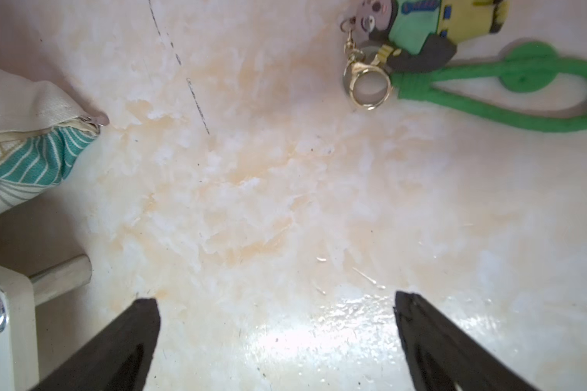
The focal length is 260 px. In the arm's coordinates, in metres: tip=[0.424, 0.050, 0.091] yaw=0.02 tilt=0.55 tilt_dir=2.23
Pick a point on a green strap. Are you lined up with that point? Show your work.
Green strap: pixel (530, 67)
Spot straight below the gripper: (319, 249)
Error right in the picture ≈ 0.102 m
Error up in the picture ≈ 0.096 m
Picture right, in the arm's axes = (cos(yaw), sin(yaw)) = (cos(0.02), sin(0.02)) = (1.000, 0.020)
Picture up, in the arm's axes = (-sin(yaw), cos(yaw)) = (-0.020, 1.000)
Move = error right × picture right + error up × picture up = 0.102 × (1.000, 0.020) + 0.096 × (-0.020, 1.000) = (0.100, 0.098) m
Goal = tip + move = (0.424, 0.050) + (0.100, 0.098) = (0.524, 0.148) m
Length of the move = √(0.100² + 0.098²) = 0.140 m
Lined up (within 0.02 m)? 0.140 ≥ 0.02, so no
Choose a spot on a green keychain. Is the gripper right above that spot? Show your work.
Green keychain: pixel (410, 62)
Spot straight below the gripper: (319, 249)
Error right in the picture ≈ 0.049 m
Error up in the picture ≈ 0.100 m
Picture right, in the arm's axes = (cos(yaw), sin(yaw)) = (cos(0.02), sin(0.02)) = (1.000, 0.020)
Picture up, in the arm's axes = (-sin(yaw), cos(yaw)) = (-0.020, 1.000)
Move = error right × picture right + error up × picture up = 0.049 × (1.000, 0.020) + 0.100 × (-0.020, 1.000) = (0.047, 0.101) m
Goal = tip + move = (0.424, 0.050) + (0.047, 0.101) = (0.471, 0.151) m
Length of the move = √(0.047² + 0.101²) = 0.111 m
Lined up (within 0.02 m)? 0.111 ≥ 0.02, so no
